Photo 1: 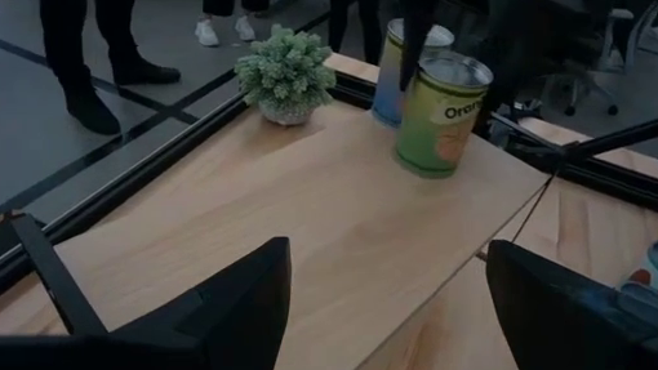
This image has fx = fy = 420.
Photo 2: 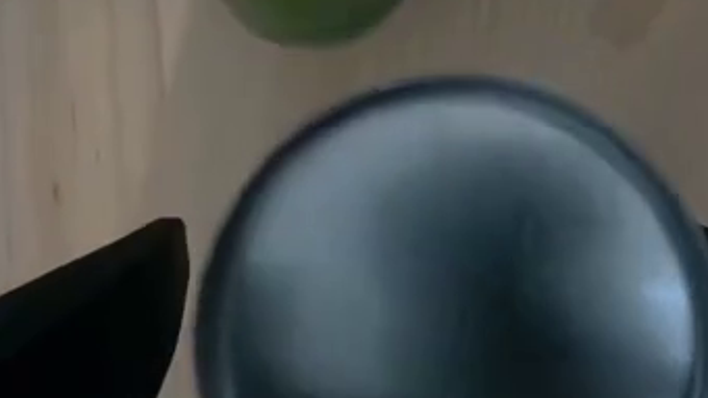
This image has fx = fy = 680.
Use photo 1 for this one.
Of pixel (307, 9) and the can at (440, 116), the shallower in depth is the can at (440, 116).
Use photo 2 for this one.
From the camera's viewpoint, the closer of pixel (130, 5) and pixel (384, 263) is pixel (384, 263).
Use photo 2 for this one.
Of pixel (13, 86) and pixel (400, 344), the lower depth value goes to pixel (400, 344).
